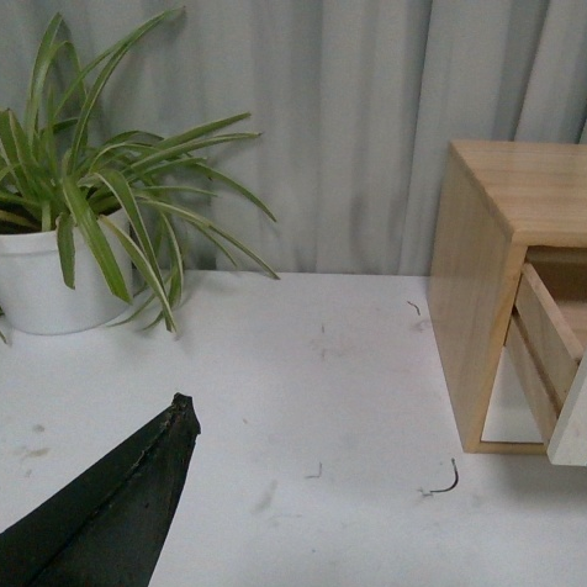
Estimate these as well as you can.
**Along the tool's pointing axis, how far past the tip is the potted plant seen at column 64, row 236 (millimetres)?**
315 millimetres.

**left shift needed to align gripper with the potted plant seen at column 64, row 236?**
Yep.

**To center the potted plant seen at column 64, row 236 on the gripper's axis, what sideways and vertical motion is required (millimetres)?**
Left: 246 millimetres / down: 91 millimetres.

